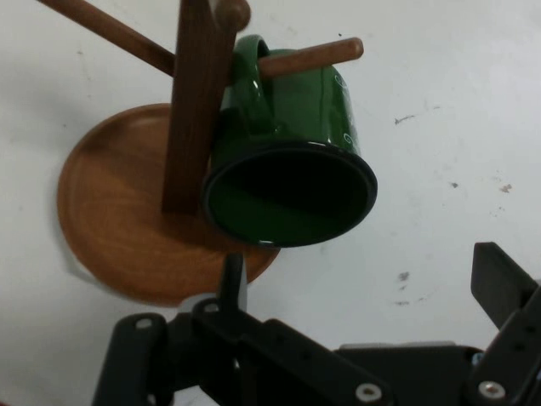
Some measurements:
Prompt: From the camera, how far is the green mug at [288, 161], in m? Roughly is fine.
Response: approx. 0.32 meters

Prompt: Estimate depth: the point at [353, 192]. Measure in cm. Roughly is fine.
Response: approx. 28 centimeters

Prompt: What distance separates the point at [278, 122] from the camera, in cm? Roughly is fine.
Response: approx. 23 centimeters

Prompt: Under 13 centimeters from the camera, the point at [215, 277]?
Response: no

